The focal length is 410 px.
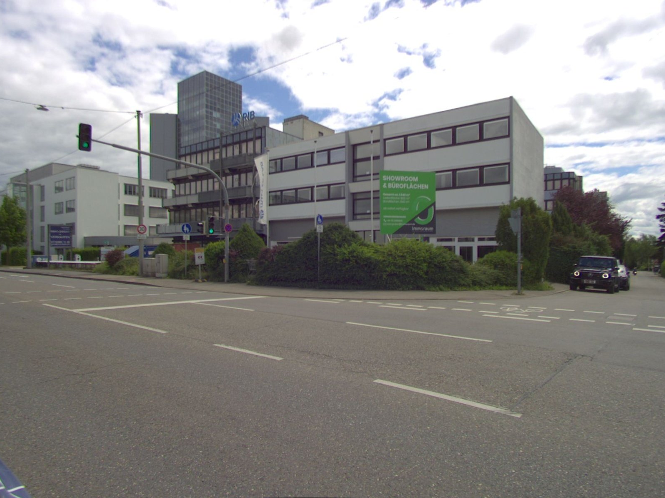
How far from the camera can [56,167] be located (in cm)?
7649

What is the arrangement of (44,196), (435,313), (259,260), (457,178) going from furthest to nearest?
(44,196) → (457,178) → (259,260) → (435,313)

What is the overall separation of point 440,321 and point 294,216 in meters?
35.6

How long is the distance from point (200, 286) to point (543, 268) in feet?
57.1

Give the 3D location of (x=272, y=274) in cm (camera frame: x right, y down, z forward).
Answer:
(-271, 114, 1861)

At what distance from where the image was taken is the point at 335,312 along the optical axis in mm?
11482

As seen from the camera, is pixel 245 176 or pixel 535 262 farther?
pixel 245 176

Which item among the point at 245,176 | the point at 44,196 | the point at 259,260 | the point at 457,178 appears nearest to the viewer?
the point at 259,260

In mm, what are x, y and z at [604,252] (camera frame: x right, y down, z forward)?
(21975, 326, 34892)

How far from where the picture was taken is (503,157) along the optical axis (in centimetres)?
3271

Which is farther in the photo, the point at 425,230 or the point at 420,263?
the point at 425,230

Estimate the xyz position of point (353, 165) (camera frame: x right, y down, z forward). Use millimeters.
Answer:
(2010, -8074, 41352)

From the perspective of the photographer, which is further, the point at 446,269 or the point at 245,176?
the point at 245,176

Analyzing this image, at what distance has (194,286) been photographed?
20654 millimetres

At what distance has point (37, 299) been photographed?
46.0 feet

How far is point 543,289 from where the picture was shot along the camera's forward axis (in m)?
21.2

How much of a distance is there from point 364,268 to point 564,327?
346 inches

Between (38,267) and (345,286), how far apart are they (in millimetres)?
40122

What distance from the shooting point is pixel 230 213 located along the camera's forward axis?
5058 centimetres

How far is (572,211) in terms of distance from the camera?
38527 millimetres

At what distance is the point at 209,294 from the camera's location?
17.4 metres

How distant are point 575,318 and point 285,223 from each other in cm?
3795

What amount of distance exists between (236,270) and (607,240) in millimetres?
30670
